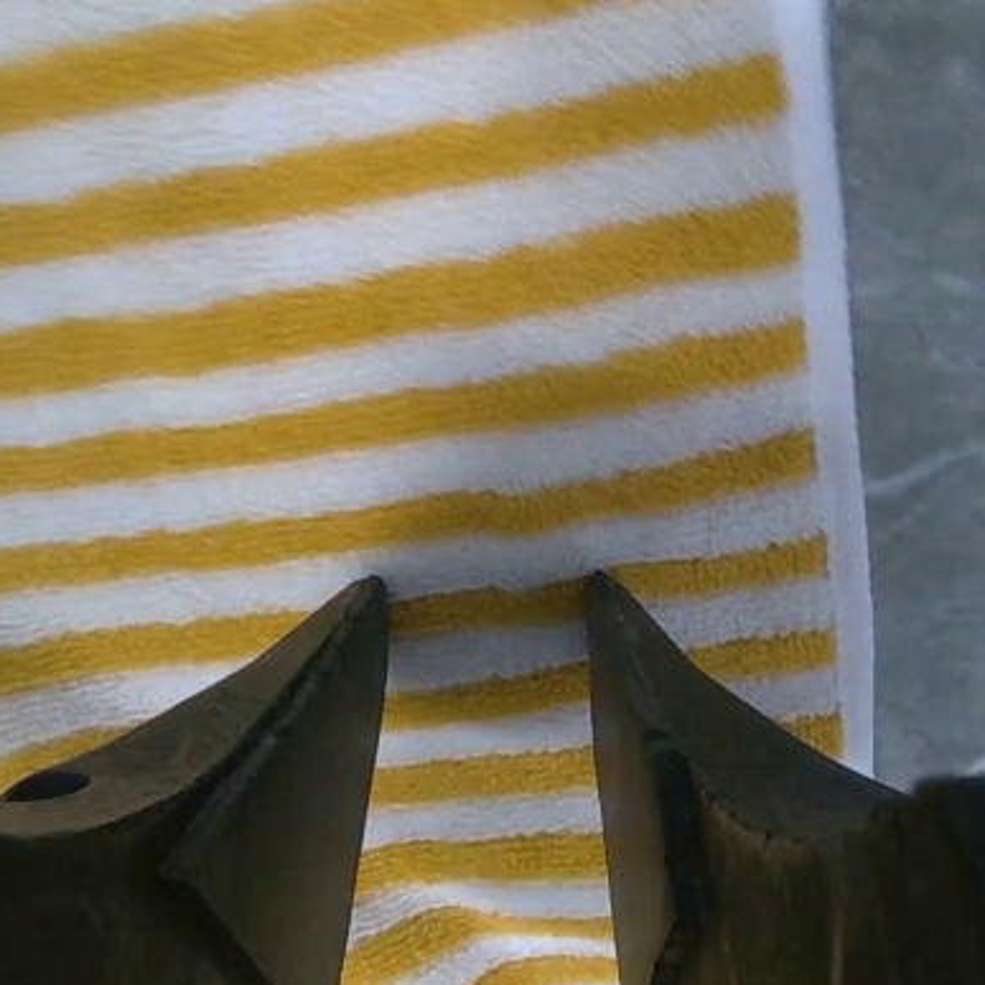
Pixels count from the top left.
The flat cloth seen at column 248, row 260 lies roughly 6.0 centimetres from the fingertips.
